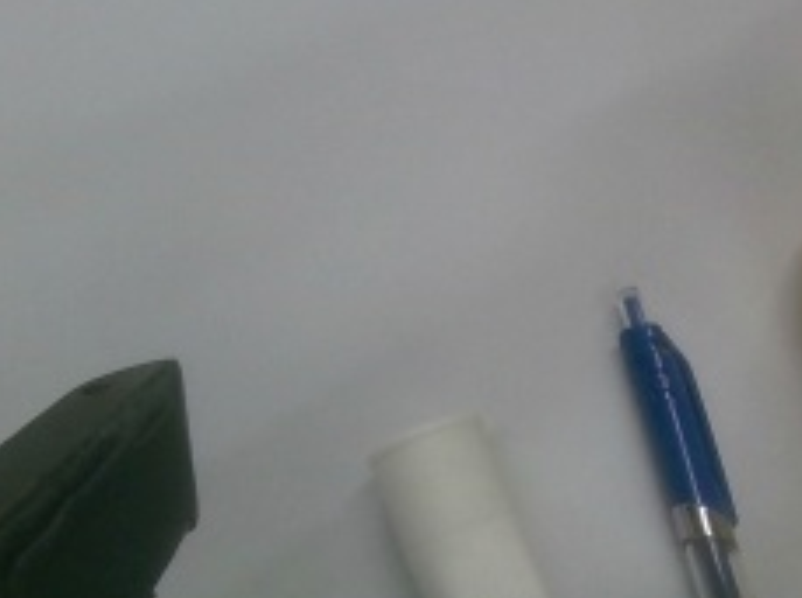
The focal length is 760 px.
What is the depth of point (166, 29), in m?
0.20
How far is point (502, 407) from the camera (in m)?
0.17
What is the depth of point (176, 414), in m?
0.09
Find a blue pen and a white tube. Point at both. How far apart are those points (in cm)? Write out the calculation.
Blue pen: pixel (705, 519), depth ≈ 16.2 cm
White tube: pixel (436, 477), depth ≈ 14.3 cm
Gap in the image plane ≈ 5.9 cm
Depth gap = 16.2 - 14.3 = 1.9 cm
Distance = √(gap in the image plane² + depth gap²) = √(5.9² + 1.9²) = 6.2 cm
